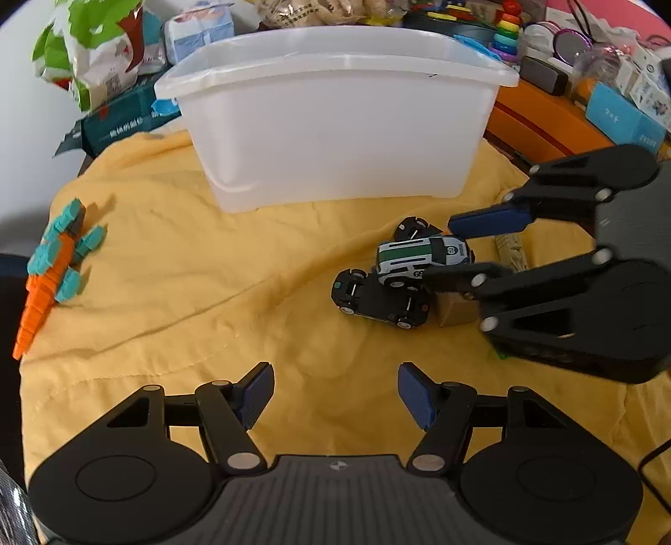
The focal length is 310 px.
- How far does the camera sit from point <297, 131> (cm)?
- 21 centimetres
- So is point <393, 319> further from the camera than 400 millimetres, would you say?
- No
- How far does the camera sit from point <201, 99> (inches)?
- 7 inches
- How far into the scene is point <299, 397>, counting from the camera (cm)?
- 18 centimetres
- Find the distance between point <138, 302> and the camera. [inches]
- 8 inches
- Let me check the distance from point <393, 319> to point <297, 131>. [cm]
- 15 centimetres
